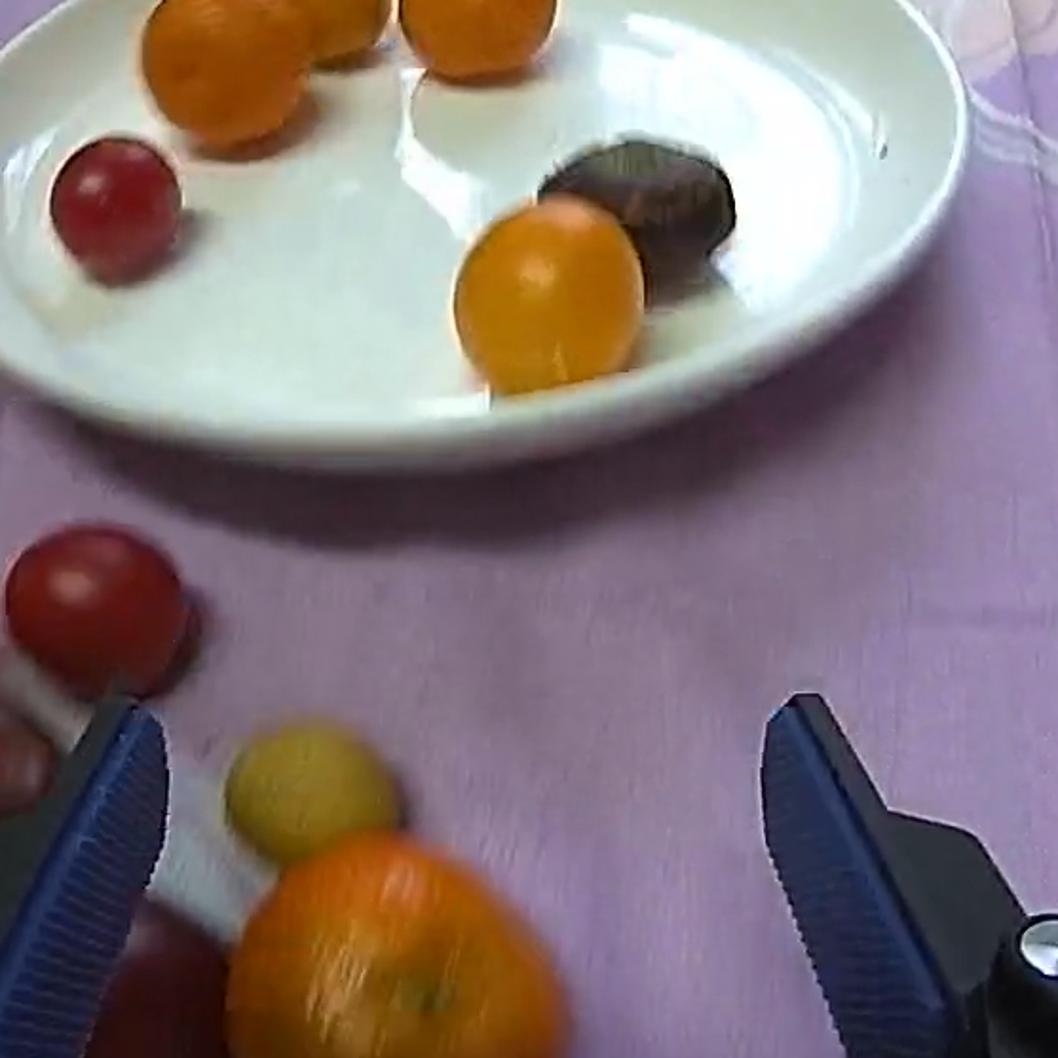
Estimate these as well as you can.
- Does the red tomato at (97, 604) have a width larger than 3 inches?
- Nope
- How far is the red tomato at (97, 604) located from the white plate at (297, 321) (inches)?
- Approx. 3.5 inches
